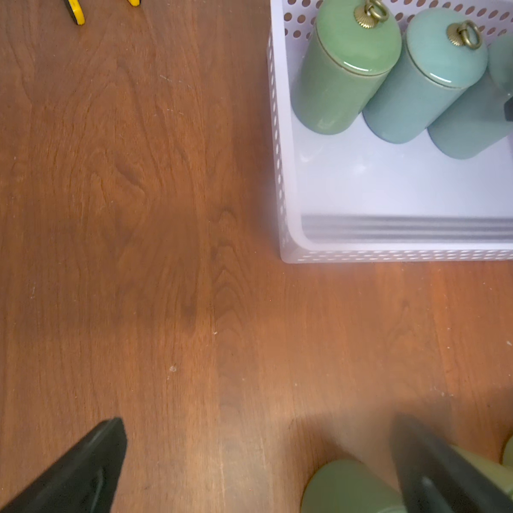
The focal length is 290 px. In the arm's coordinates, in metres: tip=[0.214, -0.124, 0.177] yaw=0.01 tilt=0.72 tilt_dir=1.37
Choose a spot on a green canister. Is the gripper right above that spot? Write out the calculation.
Green canister: pixel (353, 52)
Spot straight below the gripper: (226, 368)
Gap right in the picture ≈ 0.091 m
Gap up in the picture ≈ 0.241 m
Picture right, in the arm's axes = (cos(yaw), sin(yaw)) = (cos(0.01), sin(0.01)) = (1.000, 0.010)
Picture up, in the arm's axes = (-sin(yaw), cos(yaw)) = (-0.010, 1.000)
Move = gap right * picture right + gap up * picture up = 0.091 * (1.000, 0.010) + 0.241 * (-0.010, 1.000) = (0.089, 0.242) m
New position = tip + move = (0.214, -0.124) + (0.089, 0.242) = (0.303, 0.118) m
Length of the move = sqrt(0.089^2 + 0.242^2) = 0.258 m
Lined up (within 0.02 m)? 0.258 >= 0.02, so no
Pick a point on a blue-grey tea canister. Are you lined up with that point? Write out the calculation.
Blue-grey tea canister: pixel (473, 125)
Spot straight below the gripper: (226, 368)
Gap right in the picture ≈ 0.247 m
Gap up in the picture ≈ 0.228 m
Picture right, in the arm's axes = (cos(yaw), sin(yaw)) = (cos(0.01), sin(0.01)) = (1.000, 0.010)
Picture up, in the arm's axes = (-sin(yaw), cos(yaw)) = (-0.010, 1.000)
Move = gap right * picture right + gap up * picture up = 0.247 * (1.000, 0.010) + 0.228 * (-0.010, 1.000) = (0.245, 0.230) m
New position = tip + move = (0.214, -0.124) + (0.245, 0.230) = (0.459, 0.106) m
Length of the move = sqrt(0.245^2 + 0.230^2) = 0.336 m
Lined up (within 0.02 m)? 0.336 >= 0.02, so no
